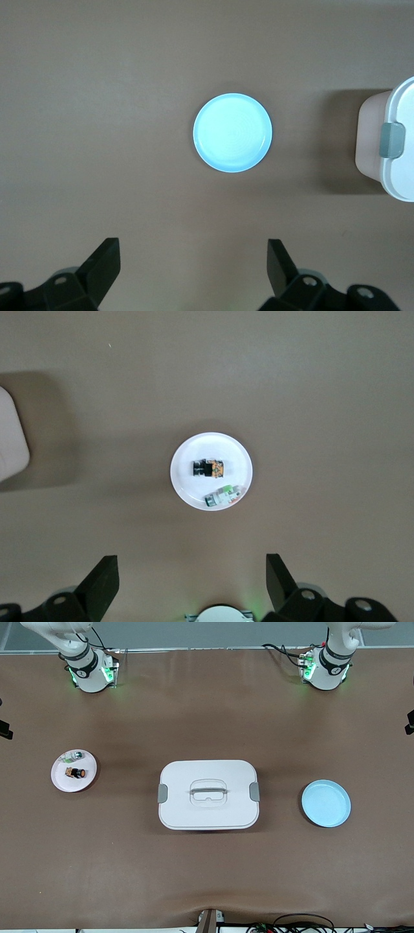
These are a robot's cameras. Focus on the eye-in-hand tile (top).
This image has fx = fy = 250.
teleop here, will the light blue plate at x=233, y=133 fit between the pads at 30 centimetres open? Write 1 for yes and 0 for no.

1

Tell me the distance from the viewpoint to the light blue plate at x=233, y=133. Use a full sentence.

From the viewpoint of this photo, the light blue plate at x=233, y=133 is 60.4 centimetres away.

